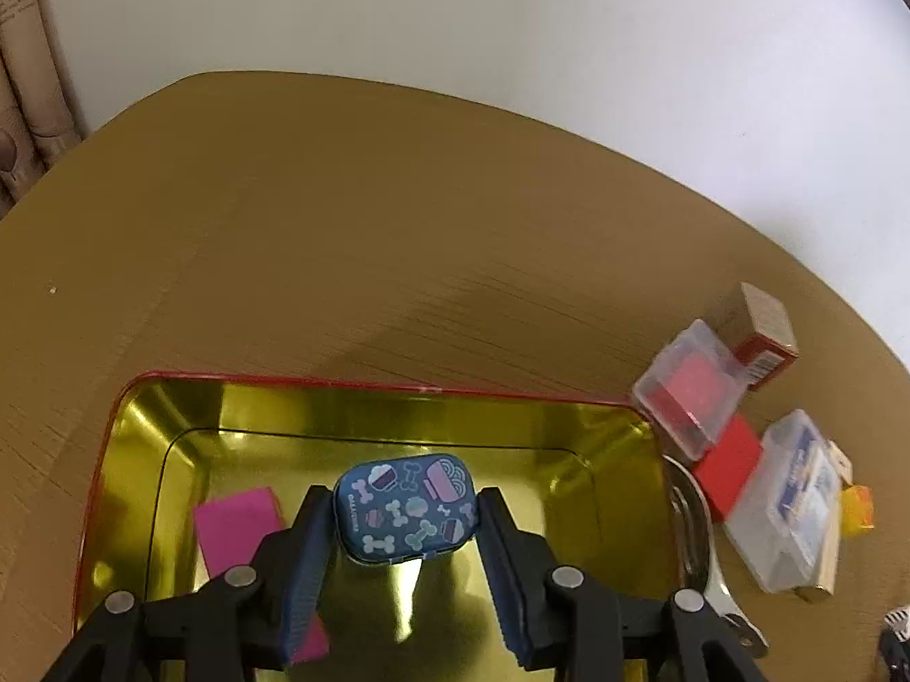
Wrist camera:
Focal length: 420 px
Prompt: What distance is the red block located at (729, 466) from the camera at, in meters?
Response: Approximately 0.162 meters.

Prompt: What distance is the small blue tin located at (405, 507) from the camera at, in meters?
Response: Approximately 0.110 meters.

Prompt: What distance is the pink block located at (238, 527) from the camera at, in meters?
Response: Approximately 0.126 meters.

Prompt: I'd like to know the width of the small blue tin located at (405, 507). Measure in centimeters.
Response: Around 4.0 centimeters across.

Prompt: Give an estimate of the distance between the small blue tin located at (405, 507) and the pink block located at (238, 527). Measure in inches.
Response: Looks like 2.3 inches.

